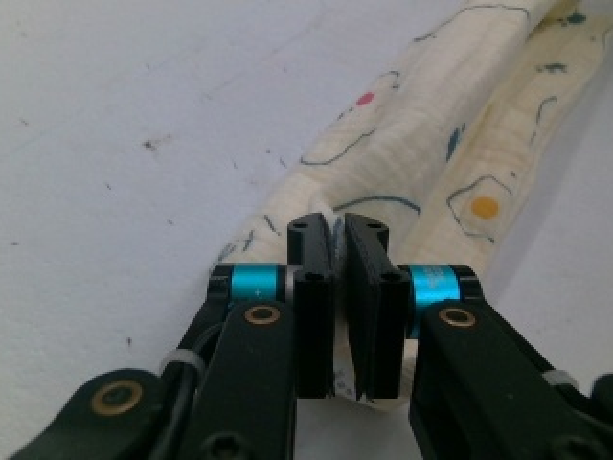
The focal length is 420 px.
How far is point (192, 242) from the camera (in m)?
0.157
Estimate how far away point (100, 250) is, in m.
0.152
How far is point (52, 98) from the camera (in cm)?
19.5
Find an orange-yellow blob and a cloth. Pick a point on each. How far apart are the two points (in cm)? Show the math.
Orange-yellow blob: at (483, 206), depth ≈ 17.1 cm
Cloth: at (420, 161), depth ≈ 14.7 cm
Offset in the image plane ≈ 3.6 cm
Depth offset = 17.1 - 14.7 = 2.4 cm
Distance = √(offset in the image plane² + depth offset²) = √(3.6² + 2.4²) = 4.3 cm
